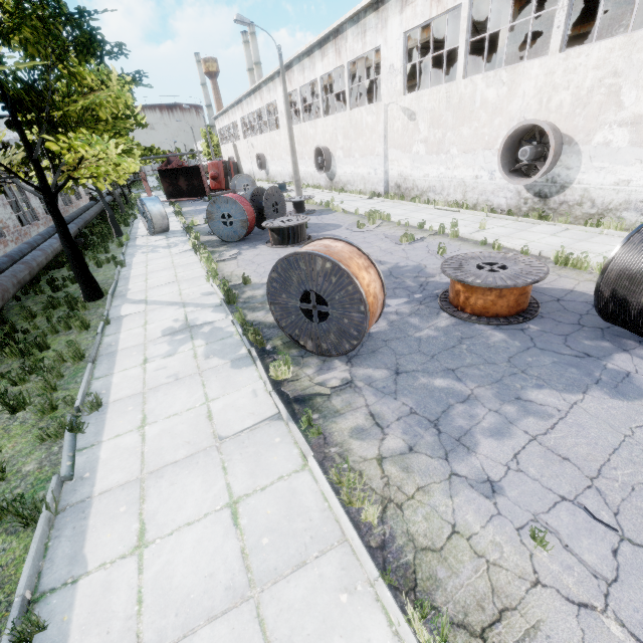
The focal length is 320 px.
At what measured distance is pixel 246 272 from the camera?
438 inches

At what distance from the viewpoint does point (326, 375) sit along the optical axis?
225 inches

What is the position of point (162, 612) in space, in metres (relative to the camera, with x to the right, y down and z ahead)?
(-1.47, 2.68, 2.96)

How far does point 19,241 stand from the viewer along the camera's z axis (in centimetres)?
1816

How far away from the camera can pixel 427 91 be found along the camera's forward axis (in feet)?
52.3

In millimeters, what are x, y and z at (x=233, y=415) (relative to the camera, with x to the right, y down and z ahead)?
(-1384, 1479, 5062)

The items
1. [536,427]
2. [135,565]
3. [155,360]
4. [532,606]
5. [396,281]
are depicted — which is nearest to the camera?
[532,606]

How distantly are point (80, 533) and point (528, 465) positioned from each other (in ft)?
17.3

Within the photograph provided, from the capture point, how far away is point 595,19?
23.1 metres

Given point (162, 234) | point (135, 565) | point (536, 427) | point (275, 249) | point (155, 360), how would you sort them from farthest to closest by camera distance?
point (162, 234), point (275, 249), point (155, 360), point (536, 427), point (135, 565)

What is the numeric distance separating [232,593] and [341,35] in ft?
89.4

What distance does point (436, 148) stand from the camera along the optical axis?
16.5 meters

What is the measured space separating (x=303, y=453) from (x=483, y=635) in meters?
2.44

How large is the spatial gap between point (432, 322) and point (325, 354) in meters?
2.52

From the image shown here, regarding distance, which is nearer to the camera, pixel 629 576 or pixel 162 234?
pixel 629 576

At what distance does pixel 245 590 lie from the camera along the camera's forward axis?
9.99 ft

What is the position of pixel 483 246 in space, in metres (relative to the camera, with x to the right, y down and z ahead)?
(5.46, -2.52, 10.82)

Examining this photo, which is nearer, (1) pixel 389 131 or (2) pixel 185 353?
(2) pixel 185 353

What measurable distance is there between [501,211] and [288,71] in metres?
24.6

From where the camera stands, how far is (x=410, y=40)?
19.4m

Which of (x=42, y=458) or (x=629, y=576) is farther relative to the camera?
(x=42, y=458)

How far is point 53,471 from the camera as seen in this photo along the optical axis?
452 cm

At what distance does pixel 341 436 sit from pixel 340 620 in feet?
6.52
